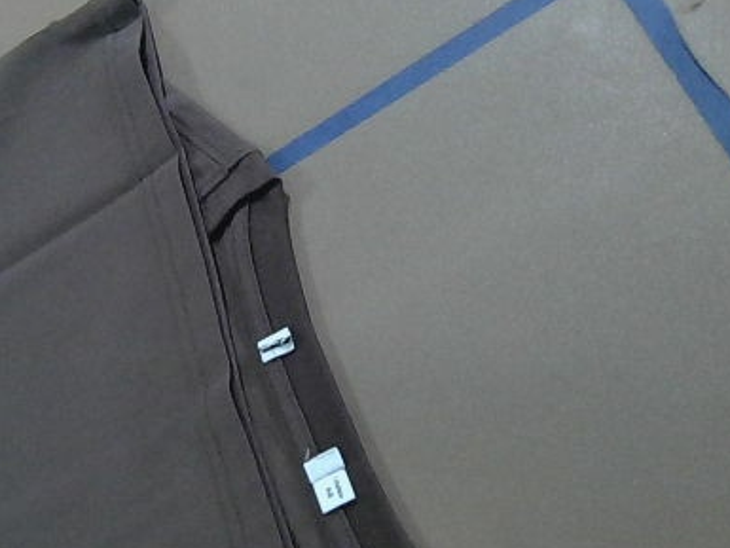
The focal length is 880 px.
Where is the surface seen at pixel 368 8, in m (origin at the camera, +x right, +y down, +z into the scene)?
(0.001, -0.103, 0.350)

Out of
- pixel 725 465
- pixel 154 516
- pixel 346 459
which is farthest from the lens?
pixel 154 516

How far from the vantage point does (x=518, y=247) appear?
28.7 cm

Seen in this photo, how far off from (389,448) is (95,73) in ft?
0.764

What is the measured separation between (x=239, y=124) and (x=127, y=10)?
9.5 centimetres

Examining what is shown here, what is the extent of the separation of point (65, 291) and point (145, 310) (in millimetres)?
46

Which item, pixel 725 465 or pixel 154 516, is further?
pixel 154 516

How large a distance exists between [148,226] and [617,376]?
0.197 metres

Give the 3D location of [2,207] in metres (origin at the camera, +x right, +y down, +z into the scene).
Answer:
(-0.165, -0.030, 0.402)

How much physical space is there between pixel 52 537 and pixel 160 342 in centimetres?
8.4

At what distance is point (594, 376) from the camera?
26.1cm

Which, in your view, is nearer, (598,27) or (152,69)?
(598,27)

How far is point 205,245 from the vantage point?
1.114 feet

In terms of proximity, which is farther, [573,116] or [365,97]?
[365,97]

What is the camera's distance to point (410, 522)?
10.63 inches

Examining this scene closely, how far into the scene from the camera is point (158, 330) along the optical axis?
0.337 metres

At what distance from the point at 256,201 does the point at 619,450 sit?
0.165 metres

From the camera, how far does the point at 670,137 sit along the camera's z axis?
27.7cm

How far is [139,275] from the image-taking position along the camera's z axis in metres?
0.351

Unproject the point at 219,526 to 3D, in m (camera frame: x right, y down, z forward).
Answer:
(-0.050, 0.087, 0.295)

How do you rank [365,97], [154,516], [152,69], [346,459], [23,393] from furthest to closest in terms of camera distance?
[152,69], [23,393], [365,97], [154,516], [346,459]

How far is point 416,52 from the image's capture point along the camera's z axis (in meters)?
0.332

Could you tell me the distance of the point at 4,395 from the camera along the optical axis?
1.185 feet
